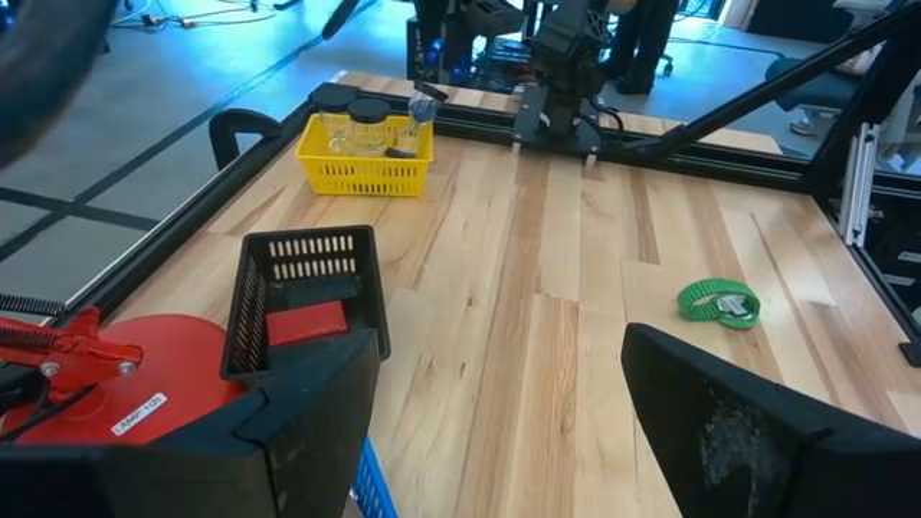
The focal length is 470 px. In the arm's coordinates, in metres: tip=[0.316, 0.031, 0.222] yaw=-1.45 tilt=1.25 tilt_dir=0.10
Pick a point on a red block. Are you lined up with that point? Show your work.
Red block: at (308, 323)
Going straight down, the gripper lands: below the image
Error right in the image ≈ -0.128 m
Error up in the image ≈ 0.197 m
Image right, in the arm's axes = (cos(yaw), sin(yaw)) = (cos(-1.45), sin(-1.45)) = (0.121, -0.993)
Image up, in the arm's axes = (-sin(yaw), cos(yaw)) = (0.993, 0.121)
Move = error right · image right + error up · image up = -0.128 · (0.121, -0.993) + 0.197 · (0.993, 0.121) = (0.180, 0.151) m
Target = tip + move = (0.316, 0.031) + (0.180, 0.151) = (0.496, 0.182) m
Length of the move = √(0.180² + 0.151²) = 0.235 m
Lined up (within 0.02 m)? 0.235 ≥ 0.02, so no
